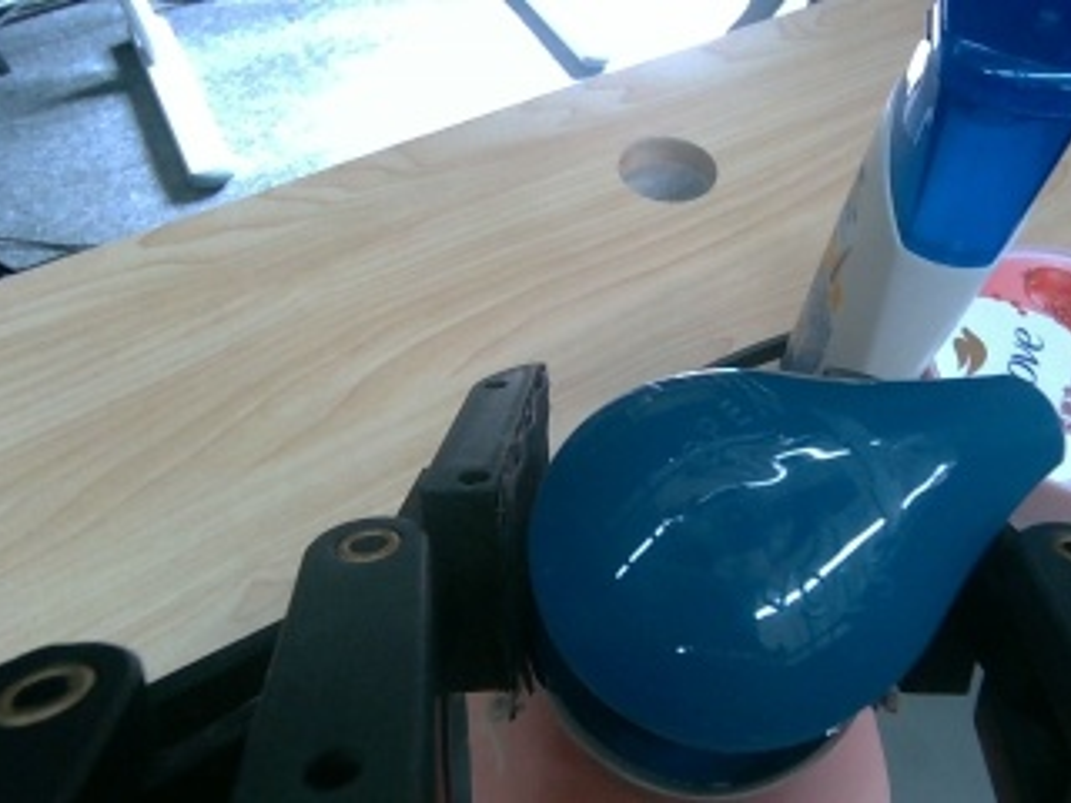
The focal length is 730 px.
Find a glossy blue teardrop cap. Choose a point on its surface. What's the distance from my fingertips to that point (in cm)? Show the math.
Where the fingertips would meet: pixel (678, 450), depth: about 11.4 cm
Glossy blue teardrop cap: pixel (771, 510), depth: about 7.3 cm
Ahead = object depth - fingertip depth = 7.3 - 11.4 = -4.1 cm
Right of the fingertips: about 0.6 cm
Down from the fingertips: about 0.3 cm
Distance = sqrt(ahead^2 + right^2 + down^2) = sqrt((-4.1)^2 + 0.6^2 + 0.3^2) = 4.2 cm
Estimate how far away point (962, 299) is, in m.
0.161
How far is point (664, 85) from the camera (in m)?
0.404
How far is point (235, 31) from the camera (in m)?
1.436
